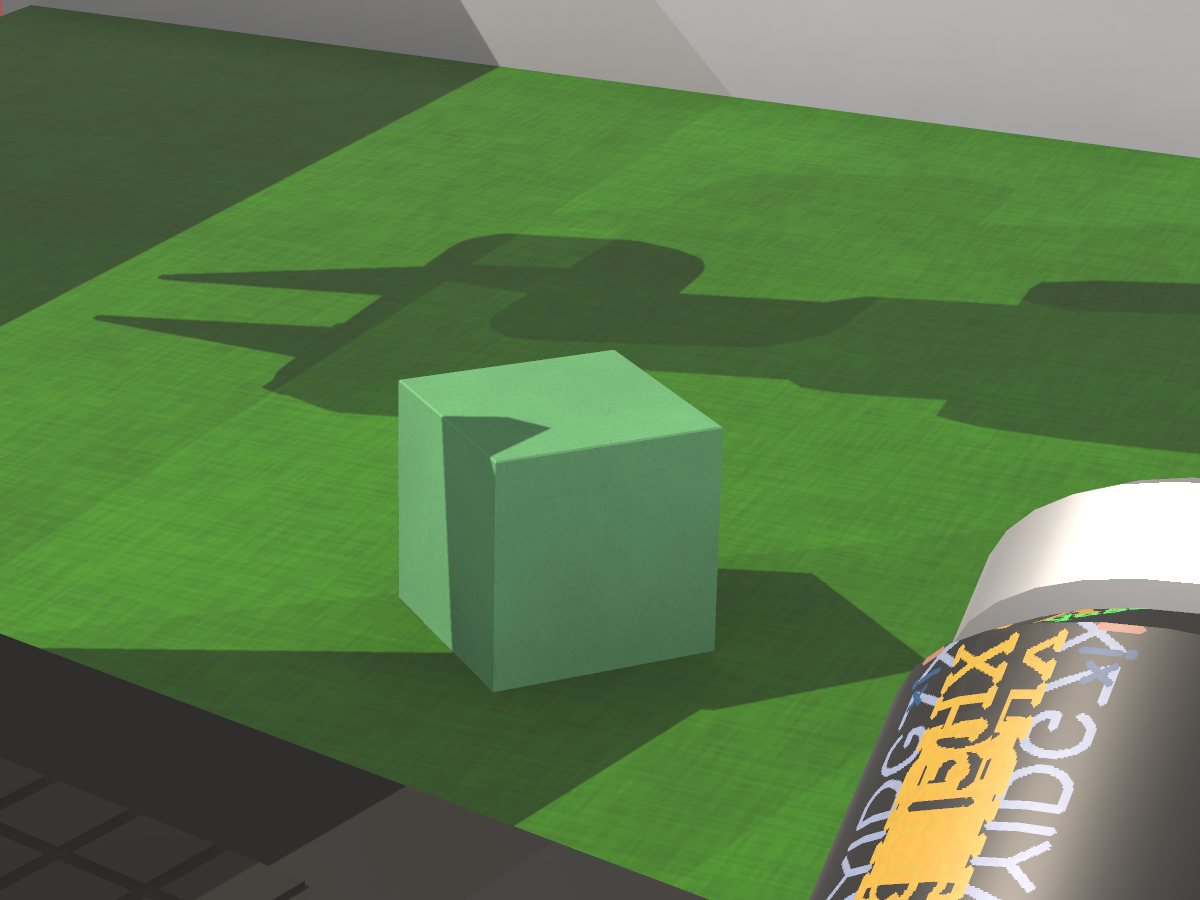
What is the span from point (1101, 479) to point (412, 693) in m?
0.186

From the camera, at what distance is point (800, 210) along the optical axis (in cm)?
86.1

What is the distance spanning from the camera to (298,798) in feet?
1.651

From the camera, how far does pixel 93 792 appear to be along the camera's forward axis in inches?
19.82

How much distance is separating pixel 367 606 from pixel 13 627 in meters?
0.069

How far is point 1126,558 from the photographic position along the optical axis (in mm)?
279

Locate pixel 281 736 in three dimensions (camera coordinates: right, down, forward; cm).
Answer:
(-5.8, 5.2, 55.0)

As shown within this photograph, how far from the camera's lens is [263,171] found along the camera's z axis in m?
0.886

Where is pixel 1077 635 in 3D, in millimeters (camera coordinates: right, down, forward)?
(43, 17, 272)

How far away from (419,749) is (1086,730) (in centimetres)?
29.3

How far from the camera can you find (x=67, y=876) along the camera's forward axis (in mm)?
475

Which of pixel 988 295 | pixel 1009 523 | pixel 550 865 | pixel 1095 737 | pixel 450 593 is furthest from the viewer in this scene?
pixel 988 295

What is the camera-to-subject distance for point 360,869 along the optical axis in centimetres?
48.2

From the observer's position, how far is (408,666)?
579mm

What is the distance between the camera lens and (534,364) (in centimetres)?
60.0

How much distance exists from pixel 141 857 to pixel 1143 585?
0.244m

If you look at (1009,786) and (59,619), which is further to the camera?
(59,619)

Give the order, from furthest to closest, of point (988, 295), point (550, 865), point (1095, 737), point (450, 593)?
point (988, 295) → point (450, 593) → point (550, 865) → point (1095, 737)

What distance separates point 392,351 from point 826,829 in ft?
0.837

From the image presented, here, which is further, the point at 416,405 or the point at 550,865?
the point at 416,405

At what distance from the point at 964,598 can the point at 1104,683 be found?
348 millimetres

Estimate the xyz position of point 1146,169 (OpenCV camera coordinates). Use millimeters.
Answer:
(164, -84, 909)
